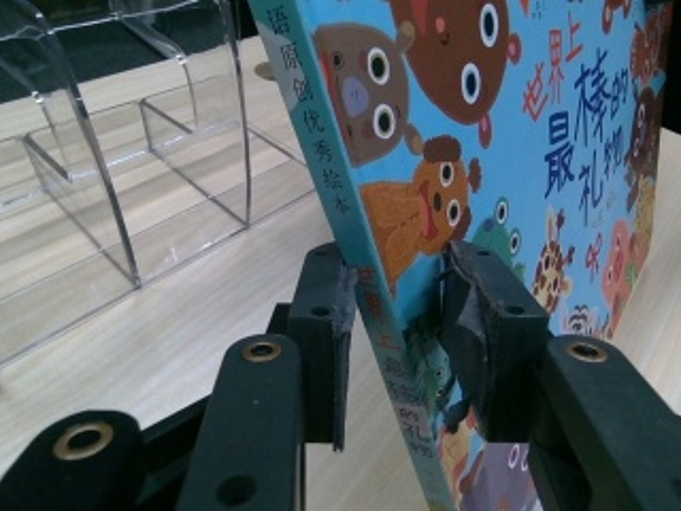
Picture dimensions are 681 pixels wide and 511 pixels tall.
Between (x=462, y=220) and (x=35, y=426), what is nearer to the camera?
(x=462, y=220)

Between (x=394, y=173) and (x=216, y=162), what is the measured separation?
0.299 metres

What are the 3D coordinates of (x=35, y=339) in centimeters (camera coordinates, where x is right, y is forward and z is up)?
(-15.7, 24.3, -4.3)

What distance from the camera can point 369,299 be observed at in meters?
0.094

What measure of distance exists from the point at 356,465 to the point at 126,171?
0.266 metres

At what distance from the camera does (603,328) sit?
0.252 meters

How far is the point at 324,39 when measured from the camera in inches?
3.01

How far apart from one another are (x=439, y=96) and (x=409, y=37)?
0.046 ft

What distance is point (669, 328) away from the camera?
0.283m

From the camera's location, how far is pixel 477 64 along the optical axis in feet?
0.358

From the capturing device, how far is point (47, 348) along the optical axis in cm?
24.1

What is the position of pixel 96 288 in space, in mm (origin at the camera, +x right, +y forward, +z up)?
(-139, 269, -19)

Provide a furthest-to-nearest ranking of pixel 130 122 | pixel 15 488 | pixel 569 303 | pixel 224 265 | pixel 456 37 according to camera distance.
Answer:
1. pixel 130 122
2. pixel 224 265
3. pixel 569 303
4. pixel 456 37
5. pixel 15 488

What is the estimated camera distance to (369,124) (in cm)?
8.4

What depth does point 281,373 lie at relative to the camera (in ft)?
0.211

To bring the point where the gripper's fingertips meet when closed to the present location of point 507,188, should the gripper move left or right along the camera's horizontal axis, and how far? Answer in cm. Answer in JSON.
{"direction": "right", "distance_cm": 3.6}

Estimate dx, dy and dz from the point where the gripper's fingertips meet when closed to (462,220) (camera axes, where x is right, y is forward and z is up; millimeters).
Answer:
(16, 1, 16)

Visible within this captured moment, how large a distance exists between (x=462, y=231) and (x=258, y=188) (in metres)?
0.253

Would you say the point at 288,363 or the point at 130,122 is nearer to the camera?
the point at 288,363

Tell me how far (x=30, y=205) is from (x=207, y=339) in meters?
0.166

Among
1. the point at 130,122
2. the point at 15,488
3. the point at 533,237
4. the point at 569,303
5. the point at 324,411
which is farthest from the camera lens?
the point at 130,122

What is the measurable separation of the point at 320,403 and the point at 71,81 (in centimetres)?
18.4

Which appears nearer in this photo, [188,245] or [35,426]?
[35,426]

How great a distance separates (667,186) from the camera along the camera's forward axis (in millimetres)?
400

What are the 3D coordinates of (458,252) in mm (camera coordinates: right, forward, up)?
(26, 100, 1)

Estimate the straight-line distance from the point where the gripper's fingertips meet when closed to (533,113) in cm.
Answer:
8.0

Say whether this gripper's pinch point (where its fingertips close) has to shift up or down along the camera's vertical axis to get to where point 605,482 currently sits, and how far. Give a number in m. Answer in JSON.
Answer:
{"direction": "down", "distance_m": 0.018}
